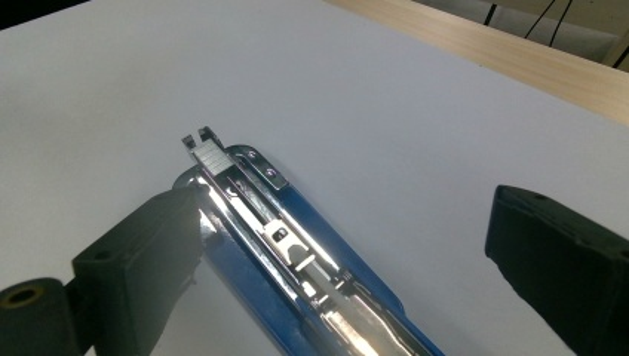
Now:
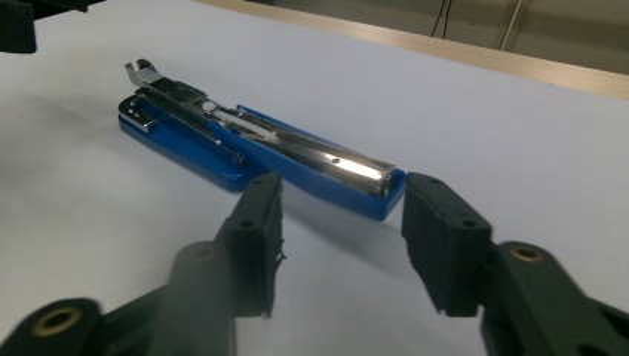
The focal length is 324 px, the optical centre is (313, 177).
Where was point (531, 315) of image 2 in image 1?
on the gripper
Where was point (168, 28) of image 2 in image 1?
[242, 25]
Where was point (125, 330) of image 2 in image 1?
on the gripper
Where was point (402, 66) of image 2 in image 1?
[576, 142]
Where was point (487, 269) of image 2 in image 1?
on the gripper
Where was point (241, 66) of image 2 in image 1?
[333, 108]
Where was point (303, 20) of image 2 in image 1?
[411, 15]
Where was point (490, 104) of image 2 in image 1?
out of view
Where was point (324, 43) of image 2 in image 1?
[450, 78]
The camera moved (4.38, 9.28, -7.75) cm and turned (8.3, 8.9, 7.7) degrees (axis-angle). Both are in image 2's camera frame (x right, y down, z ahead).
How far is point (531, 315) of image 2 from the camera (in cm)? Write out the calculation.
Match in image 1: it moves with the camera, so can't triangulate
Depth ≈ 5.2 cm
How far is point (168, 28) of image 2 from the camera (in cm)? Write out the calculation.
Match in image 1: (242, 25)
Lens distortion: small
Without the rotation = (242, 25) rotated by (-8.3, -8.9, -7.7) degrees = (175, 87)
Shift in y = 87 - 28 = 59 px
Pixels from centre = 87 - 177 = -90 px
Depth = (focal length * move down - pixels from centre * move ahead) / shift = (324 * 9.28 - (-90) * (-7.75)) / 59 = (3006.72 - 697.5) / 59 = 2309.22 / 59 = 39.1 cm
